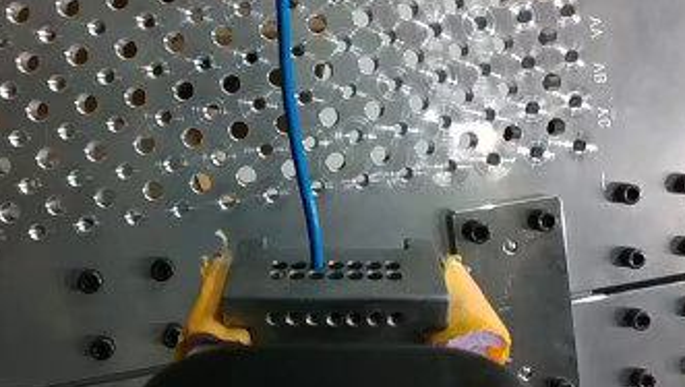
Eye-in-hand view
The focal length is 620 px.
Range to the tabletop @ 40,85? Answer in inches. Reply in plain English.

Approximately 10.0 inches.

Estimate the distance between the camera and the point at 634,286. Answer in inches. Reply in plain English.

That's 11.8 inches.

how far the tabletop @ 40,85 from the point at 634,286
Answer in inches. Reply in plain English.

It comes to 11.0 inches.

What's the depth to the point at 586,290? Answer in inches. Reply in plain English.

I'd estimate 11.6 inches.

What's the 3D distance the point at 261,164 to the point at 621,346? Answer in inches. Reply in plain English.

Roughly 7.5 inches in a straight line.

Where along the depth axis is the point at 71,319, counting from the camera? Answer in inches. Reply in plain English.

Looks like 10.5 inches.

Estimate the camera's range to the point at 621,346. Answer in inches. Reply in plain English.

11.8 inches.

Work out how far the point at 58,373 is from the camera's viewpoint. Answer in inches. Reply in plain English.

Approximately 10.6 inches.

